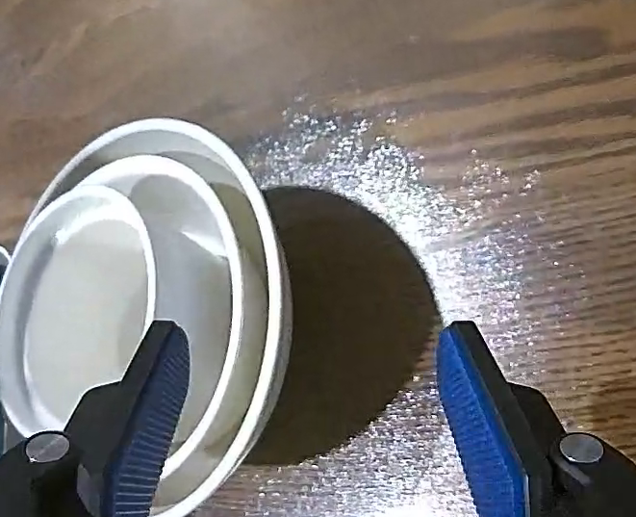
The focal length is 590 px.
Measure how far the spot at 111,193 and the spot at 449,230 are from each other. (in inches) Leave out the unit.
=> 4.4
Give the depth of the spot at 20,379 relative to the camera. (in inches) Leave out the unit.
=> 7.7
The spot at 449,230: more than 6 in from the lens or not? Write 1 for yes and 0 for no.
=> 1
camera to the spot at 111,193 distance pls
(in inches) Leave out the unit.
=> 7.0
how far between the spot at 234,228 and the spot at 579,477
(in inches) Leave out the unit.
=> 4.7
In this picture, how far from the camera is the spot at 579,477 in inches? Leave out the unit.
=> 3.0
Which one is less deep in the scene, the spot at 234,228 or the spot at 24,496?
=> spot at 24,496
